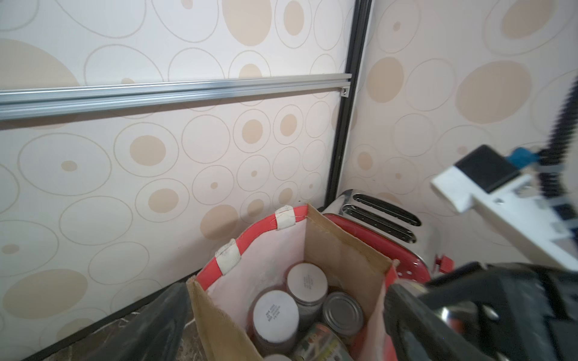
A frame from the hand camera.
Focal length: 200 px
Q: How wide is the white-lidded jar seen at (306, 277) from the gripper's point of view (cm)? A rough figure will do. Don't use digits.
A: seven centimetres
